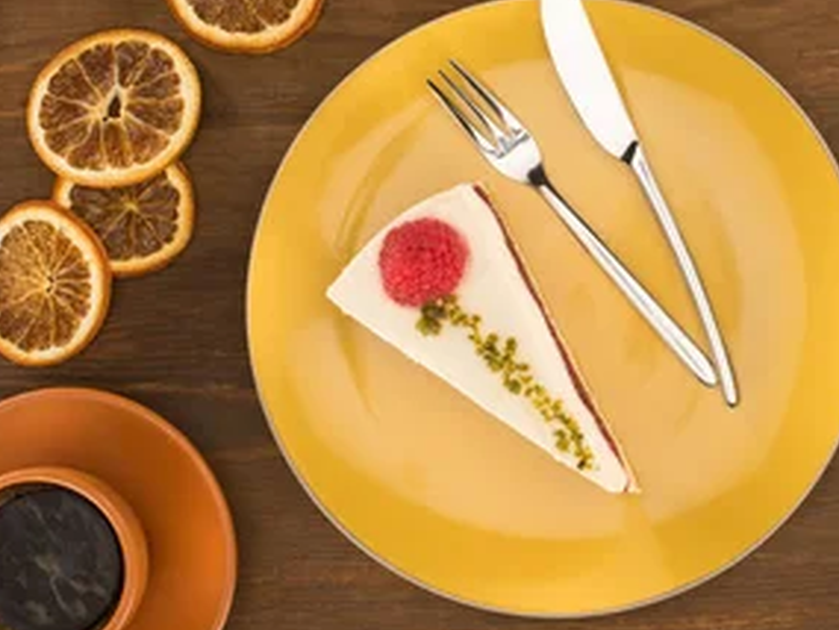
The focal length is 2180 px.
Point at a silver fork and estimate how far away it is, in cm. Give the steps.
Pixel: (531, 172)
Endpoints: (443, 72), (713, 387)
Span in the image = √((713 - 443)² + (387 - 72)²) = 415 px
True span ≈ 15.3 cm
Depth = focal length · true span / span in the image = 2180 · 15.3 / 415 = 80.4 cm
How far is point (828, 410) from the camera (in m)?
0.795
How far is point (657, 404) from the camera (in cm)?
80.7
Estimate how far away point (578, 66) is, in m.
0.798
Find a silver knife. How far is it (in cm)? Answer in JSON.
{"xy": [619, 136], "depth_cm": 80.2}
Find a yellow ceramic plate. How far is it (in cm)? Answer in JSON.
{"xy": [649, 398], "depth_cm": 80.8}
